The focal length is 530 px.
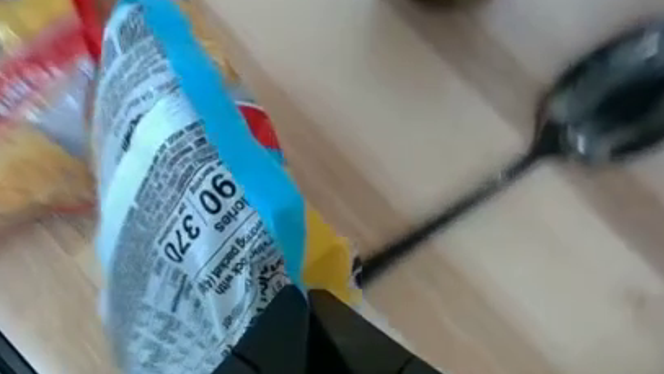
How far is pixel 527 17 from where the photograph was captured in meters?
0.224

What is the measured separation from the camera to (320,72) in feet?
0.744

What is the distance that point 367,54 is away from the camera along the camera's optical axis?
0.226 metres

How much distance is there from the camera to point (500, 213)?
22.5cm

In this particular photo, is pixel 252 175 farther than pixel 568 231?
No

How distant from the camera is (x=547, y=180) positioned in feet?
0.736

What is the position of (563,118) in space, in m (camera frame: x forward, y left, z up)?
(0.216, -0.087, 0.025)

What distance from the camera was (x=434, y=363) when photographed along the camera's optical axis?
227 millimetres

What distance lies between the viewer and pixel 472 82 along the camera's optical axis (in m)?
0.225

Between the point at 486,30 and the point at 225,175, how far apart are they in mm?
153

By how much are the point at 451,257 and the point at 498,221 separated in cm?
2.4

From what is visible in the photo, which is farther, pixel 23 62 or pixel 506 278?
pixel 506 278

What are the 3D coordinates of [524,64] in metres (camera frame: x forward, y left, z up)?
(0.224, -0.075, 0.048)

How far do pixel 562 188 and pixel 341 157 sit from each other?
0.288 ft

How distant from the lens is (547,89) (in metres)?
0.224

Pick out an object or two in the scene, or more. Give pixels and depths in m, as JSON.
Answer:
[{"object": "black spoon", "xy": [619, 87], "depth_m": 0.203}]

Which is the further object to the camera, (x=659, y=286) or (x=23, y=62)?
(x=659, y=286)

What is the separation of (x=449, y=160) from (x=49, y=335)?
0.198 meters
